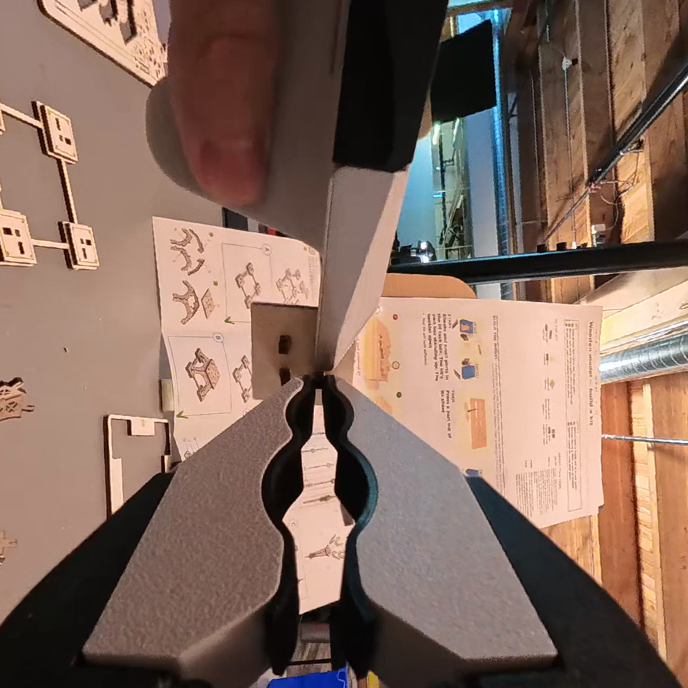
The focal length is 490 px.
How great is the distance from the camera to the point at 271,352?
15.5cm

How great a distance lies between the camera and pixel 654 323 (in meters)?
3.92

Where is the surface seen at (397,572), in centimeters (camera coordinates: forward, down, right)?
(7.1, 3.5, 0.8)

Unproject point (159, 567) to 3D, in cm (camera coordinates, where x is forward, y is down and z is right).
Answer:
(6.9, 3.5, -2.8)

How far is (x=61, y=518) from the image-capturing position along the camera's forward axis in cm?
24.2

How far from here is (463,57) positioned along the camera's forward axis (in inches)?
77.48

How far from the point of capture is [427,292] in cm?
58.9

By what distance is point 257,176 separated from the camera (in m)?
0.11

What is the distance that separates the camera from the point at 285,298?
476 millimetres

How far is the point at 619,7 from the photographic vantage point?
18.560 ft

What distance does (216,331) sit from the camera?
42.7 cm
